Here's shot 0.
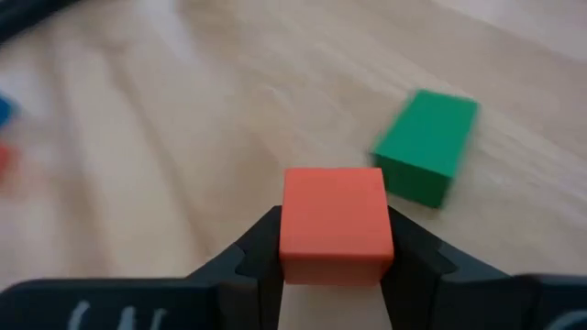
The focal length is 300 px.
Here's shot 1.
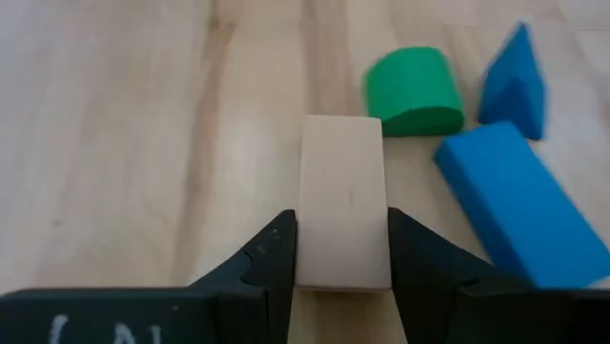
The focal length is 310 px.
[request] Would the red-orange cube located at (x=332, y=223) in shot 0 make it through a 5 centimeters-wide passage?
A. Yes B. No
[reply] A
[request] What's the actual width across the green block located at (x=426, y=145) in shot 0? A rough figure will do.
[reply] 3 centimeters
